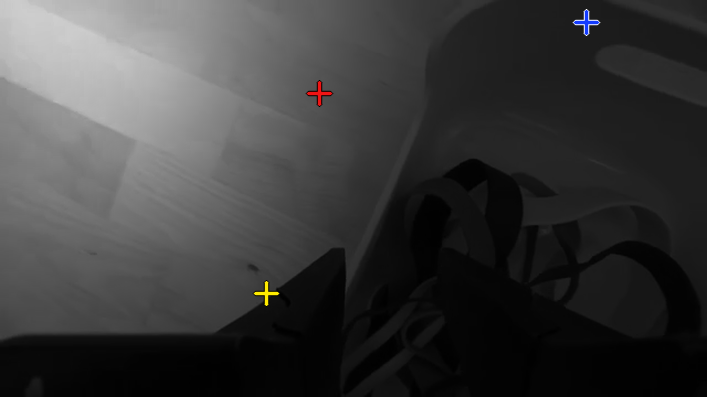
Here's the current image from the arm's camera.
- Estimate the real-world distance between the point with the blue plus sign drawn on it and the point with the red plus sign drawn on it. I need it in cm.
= 11.6
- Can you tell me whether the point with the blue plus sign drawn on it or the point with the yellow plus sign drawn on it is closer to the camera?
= point with the blue plus sign drawn on it
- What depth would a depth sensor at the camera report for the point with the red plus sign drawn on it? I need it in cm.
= 18.0
